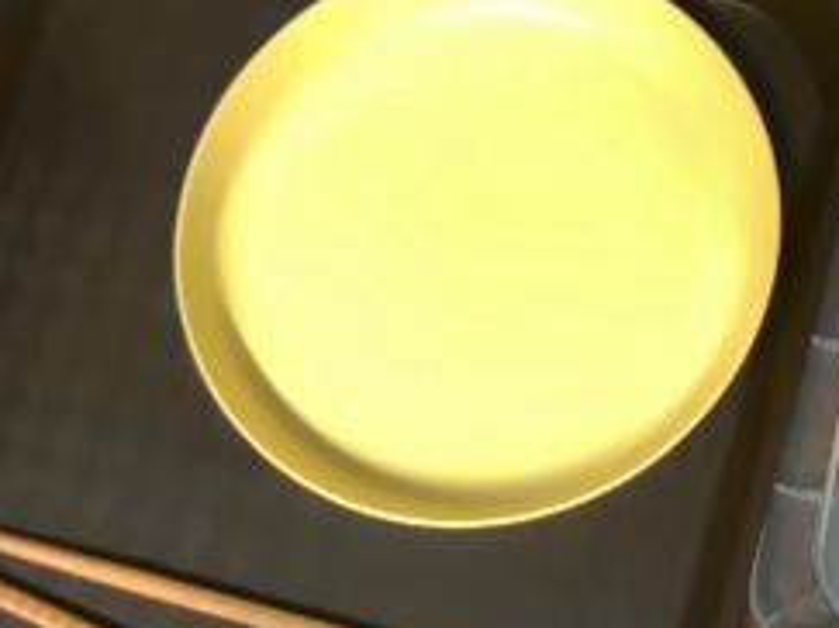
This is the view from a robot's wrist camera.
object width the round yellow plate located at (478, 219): 18.7 centimetres
